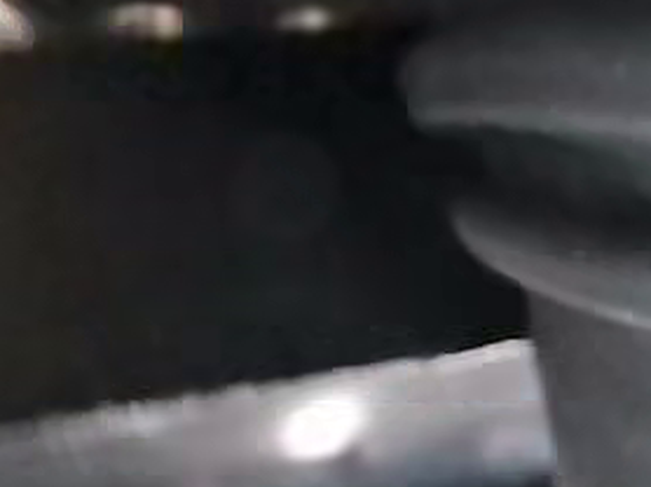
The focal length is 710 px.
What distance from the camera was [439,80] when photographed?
0.239 feet

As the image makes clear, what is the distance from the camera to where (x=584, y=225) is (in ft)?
0.209

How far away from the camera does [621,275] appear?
5.9cm

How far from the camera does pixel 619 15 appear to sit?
0.198 feet

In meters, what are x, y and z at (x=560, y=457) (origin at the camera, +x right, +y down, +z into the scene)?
(0.028, 0.025, 0.082)

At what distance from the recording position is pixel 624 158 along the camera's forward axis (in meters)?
0.061

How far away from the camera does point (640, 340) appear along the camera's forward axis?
63 mm

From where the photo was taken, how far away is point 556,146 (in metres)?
0.066

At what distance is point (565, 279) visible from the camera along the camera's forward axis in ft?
0.211

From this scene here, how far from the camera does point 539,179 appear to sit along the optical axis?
6.9cm
